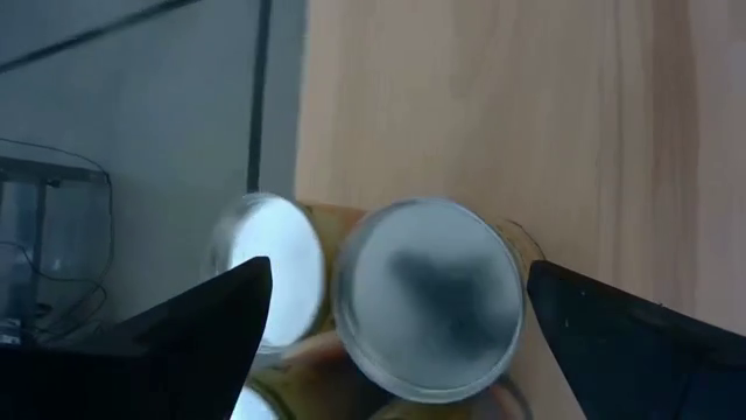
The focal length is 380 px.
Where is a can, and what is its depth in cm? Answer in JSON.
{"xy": [428, 286], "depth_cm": 12.3}
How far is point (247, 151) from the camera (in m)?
1.680
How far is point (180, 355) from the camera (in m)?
0.062
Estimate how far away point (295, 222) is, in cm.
15.1
